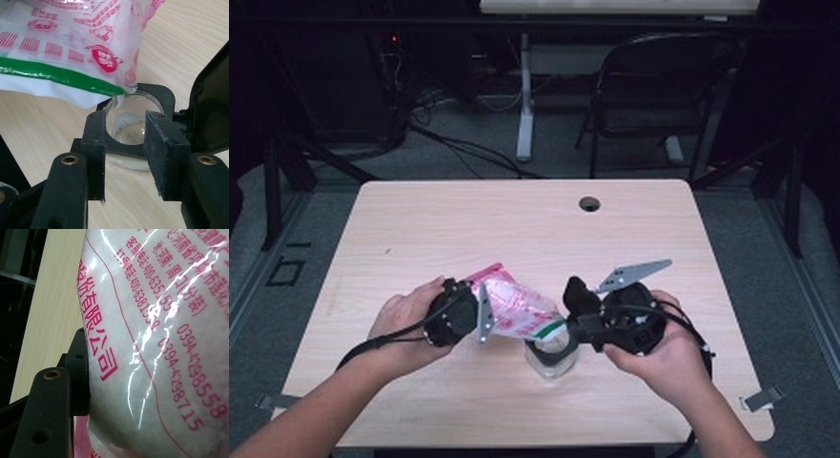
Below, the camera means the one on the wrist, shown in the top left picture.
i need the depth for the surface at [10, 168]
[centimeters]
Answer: Its depth is about 36.5 centimetres.
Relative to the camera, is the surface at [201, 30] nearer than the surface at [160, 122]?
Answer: no
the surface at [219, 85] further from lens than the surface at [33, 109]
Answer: no
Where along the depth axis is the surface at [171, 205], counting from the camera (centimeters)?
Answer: Maybe 23.6 centimetres.
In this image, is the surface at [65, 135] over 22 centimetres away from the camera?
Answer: yes
